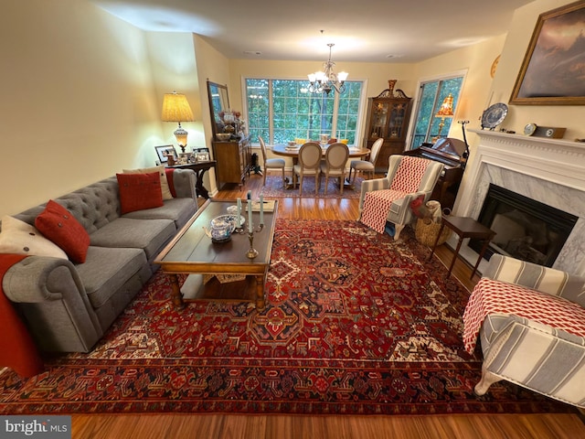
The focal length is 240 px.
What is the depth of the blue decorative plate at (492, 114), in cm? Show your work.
Endpoints: (480, 126), (507, 105)
True size ≈ 33.0 cm
Size in the image = √((507 - 480)² + (126 - 105)²) = 34 px
Depth = focal length × true size / size in the image = 240 × 33.0 / 34 = 232.9 cm
